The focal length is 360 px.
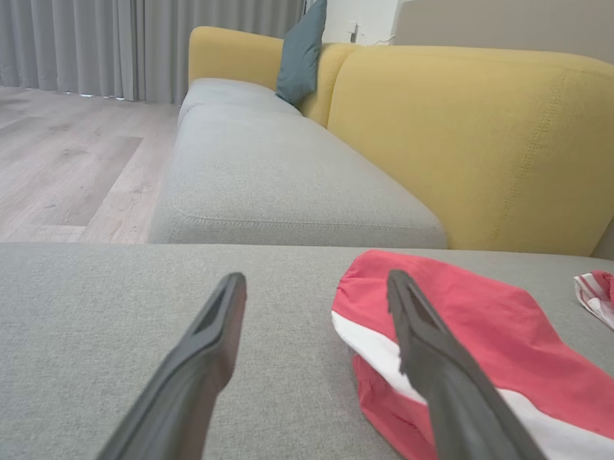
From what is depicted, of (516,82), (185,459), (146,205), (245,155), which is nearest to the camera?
(185,459)

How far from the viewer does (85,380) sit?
22.7 centimetres

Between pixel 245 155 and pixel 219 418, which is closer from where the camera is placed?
pixel 219 418

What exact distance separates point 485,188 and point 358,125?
0.674m

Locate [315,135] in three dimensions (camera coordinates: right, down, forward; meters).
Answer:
(0.030, -0.307, 1.194)

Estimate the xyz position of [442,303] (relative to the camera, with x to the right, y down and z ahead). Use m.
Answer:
(0.102, 0.055, 0.265)

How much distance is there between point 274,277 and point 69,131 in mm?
2258

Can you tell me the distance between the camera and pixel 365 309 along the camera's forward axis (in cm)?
24.6

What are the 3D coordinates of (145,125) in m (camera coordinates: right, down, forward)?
(-1.089, -0.704, 2.495)

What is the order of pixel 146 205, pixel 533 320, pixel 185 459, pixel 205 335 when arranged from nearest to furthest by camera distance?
pixel 185 459 → pixel 205 335 → pixel 533 320 → pixel 146 205

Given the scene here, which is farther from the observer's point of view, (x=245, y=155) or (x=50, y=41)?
(x=50, y=41)

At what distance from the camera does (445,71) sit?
2.821 ft

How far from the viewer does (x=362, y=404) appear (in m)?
0.230

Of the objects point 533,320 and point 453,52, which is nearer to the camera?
point 533,320

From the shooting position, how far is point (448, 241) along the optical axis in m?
0.772

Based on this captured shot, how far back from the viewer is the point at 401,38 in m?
1.693

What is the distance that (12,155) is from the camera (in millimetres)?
1618

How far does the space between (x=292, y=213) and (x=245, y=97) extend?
1357 millimetres

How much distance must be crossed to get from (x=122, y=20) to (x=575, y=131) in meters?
3.520

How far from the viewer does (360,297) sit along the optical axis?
257 mm

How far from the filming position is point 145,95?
3.352 meters

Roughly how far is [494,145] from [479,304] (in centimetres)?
52.5

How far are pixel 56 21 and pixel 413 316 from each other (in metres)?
3.912
